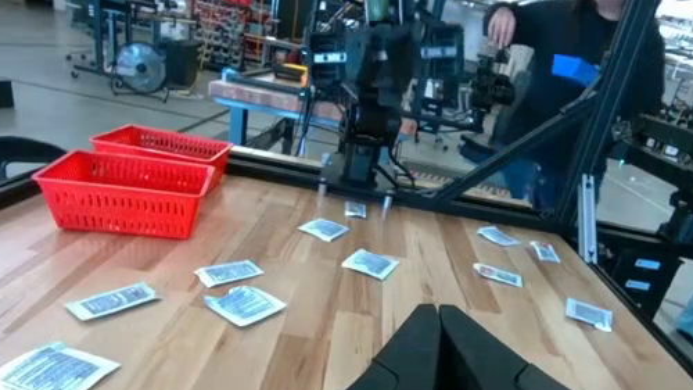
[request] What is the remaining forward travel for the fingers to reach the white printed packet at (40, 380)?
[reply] ~14.5 cm.
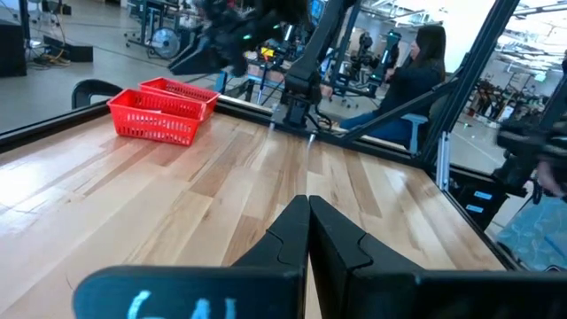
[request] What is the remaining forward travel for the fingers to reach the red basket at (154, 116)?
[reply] ~38.0 cm.
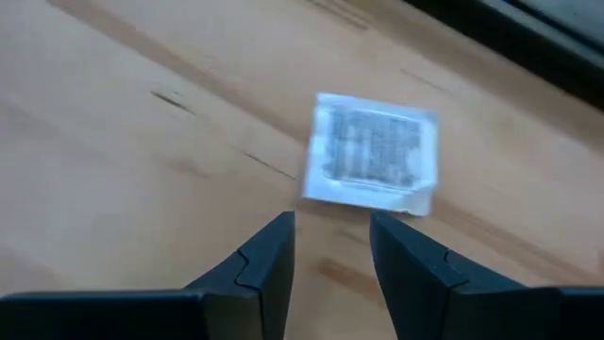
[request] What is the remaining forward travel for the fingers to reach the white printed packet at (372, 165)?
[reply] ~2.5 cm.
